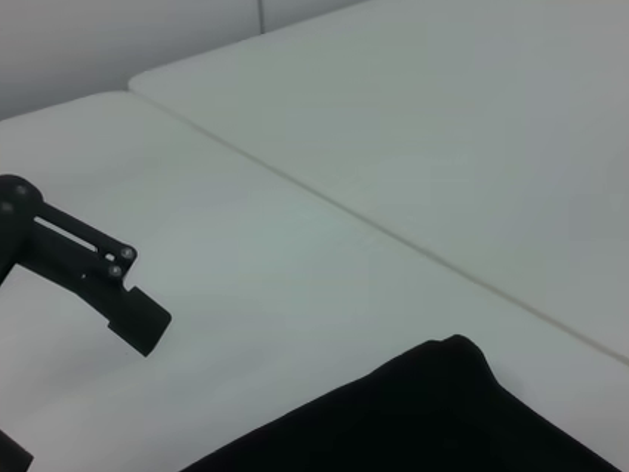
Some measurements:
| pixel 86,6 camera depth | 32.9in |
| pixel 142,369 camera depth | 18.1in |
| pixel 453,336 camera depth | 17.8in |
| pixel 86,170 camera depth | 26.4in |
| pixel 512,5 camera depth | 37.0in |
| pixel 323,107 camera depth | 29.4in |
